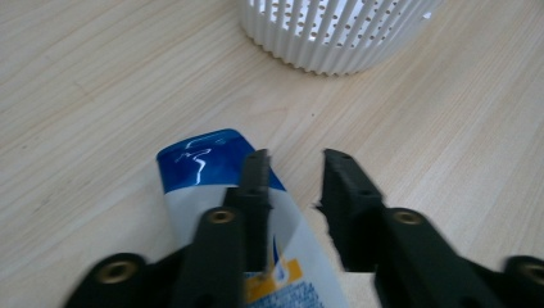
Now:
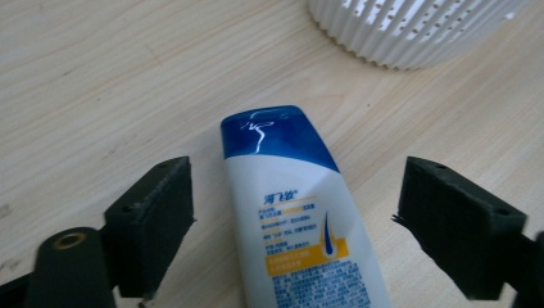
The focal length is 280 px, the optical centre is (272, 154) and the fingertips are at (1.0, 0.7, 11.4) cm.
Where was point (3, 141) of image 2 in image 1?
out of view
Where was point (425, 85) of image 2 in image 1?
[366, 87]
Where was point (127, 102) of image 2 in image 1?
[58, 145]
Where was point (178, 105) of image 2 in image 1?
[116, 141]
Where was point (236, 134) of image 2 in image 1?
[174, 166]
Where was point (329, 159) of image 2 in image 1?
[273, 179]
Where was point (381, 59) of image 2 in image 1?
[319, 68]
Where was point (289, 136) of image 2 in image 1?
[230, 161]
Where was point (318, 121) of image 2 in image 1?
[264, 138]
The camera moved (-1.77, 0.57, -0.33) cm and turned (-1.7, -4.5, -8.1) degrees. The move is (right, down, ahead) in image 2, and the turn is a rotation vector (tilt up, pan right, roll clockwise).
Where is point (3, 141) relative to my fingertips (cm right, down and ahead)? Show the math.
Same point in image 1: out of view, so can't triangulate
Estimated depth ≈ 14.9 cm
Right of the camera ≈ -14.5 cm
Down from the camera ≈ -0.7 cm
Offset = (right, down, depth) − fingertips = (-14.5, -0.7, 14.9) − (1.0, 0.7, 11.4) = (-15.5, -1.4, 3.5) cm
Would closing now pinch that exact spot? no
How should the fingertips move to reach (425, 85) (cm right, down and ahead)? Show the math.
Same point in image 1: (366, 87)
Lens distortion: small
With the camera's turn undone = (366, 87) rotated by (1.7, 4.5, 8.1) degrees = (401, 92)
Disparity in x = 401 − 425 = -24 px
Pixels from centre = 401 − 272 = 129 px
Depth = (focal length × move right − pixels from centre × move ahead) ÷ disparity = (280 × (-1.77) − 129 × (-0.33)) ÷ (-24) = (-495.6 − (-42.57)) ÷ (-24) = -453.03 ÷ (-24) = 18.9 cm
Right of the camera ≈ 10.5 cm
Down from the camera ≈ -4.7 cm
Offset = (right, down, depth) − fingertips = (10.5, -4.7, 18.9) − (1.0, 0.7, 11.4) = (9.5, -5.4, 7.5) cm
Would closing now pinch that exact spot? no
